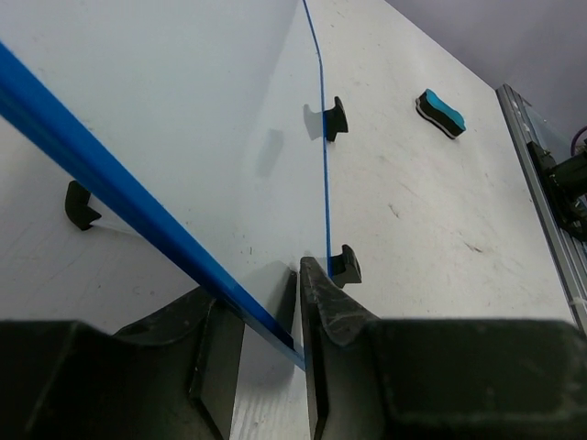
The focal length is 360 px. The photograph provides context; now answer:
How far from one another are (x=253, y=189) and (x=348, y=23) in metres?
0.451

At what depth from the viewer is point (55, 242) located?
0.546 ft

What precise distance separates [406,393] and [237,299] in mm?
73

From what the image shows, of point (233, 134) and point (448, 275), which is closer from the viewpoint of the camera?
point (233, 134)

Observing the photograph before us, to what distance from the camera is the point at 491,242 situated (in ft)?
1.297

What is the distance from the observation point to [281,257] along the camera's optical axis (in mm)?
148

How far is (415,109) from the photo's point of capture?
46.4 cm

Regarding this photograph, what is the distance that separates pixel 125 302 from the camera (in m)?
0.170

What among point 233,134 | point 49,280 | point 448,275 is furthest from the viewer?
point 448,275

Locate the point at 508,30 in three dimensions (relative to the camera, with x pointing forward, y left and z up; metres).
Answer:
(0.689, -0.430, 0.374)

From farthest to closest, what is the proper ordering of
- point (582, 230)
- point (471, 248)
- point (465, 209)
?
point (582, 230) > point (465, 209) > point (471, 248)

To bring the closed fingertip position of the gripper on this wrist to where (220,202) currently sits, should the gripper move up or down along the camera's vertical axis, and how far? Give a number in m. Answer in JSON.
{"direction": "up", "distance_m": 0.023}

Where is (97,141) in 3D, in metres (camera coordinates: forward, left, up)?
(0.064, 0.034, 0.015)

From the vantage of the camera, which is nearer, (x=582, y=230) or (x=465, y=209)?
(x=465, y=209)

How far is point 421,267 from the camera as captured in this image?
30.5cm

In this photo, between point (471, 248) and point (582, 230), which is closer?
point (471, 248)

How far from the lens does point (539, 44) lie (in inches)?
27.60

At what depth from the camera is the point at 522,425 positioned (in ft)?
0.097

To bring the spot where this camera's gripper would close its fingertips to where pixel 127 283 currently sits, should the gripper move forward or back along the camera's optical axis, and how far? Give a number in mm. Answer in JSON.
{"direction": "forward", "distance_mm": 25}

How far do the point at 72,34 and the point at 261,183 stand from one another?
0.284 ft

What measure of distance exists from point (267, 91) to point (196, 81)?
0.073 metres

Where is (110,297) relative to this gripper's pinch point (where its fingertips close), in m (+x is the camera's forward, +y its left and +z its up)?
(0.018, 0.077, -0.018)

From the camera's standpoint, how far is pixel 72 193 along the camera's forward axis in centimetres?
17.8

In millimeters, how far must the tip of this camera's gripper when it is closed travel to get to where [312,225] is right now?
61

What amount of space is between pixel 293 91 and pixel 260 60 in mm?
51

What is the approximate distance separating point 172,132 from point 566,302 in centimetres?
50.5

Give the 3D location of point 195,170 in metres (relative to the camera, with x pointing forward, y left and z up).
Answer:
(0.100, 0.025, 0.015)
